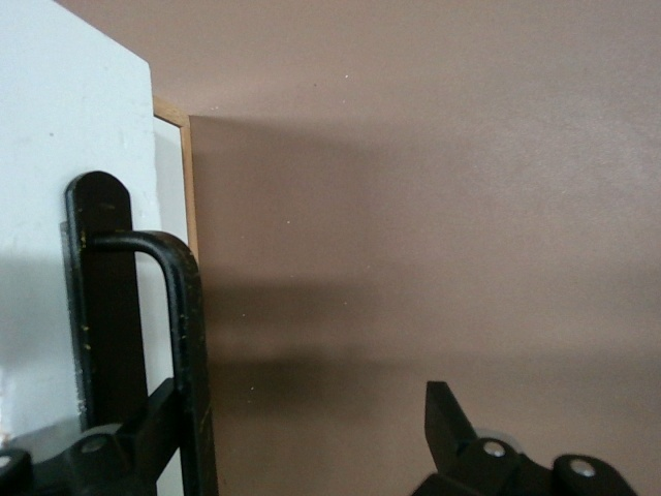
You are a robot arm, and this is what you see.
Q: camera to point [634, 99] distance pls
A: approximately 9.4 inches
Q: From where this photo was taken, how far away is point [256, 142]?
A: approximately 11.2 inches
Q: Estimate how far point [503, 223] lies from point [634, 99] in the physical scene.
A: approximately 4.1 inches
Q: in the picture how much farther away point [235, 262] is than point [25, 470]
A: approximately 7.7 inches
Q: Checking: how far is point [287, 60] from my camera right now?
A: approximately 10.8 inches
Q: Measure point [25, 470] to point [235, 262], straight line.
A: approximately 7.9 inches
